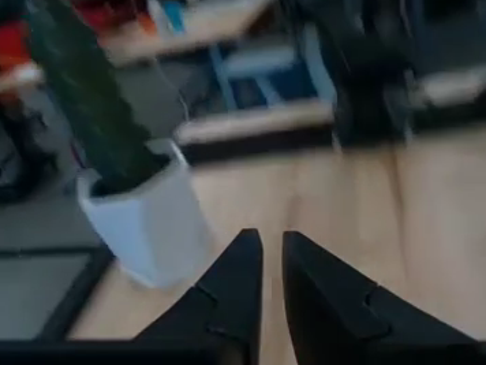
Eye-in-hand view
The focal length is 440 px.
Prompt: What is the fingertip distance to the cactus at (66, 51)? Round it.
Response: Approx. 15in

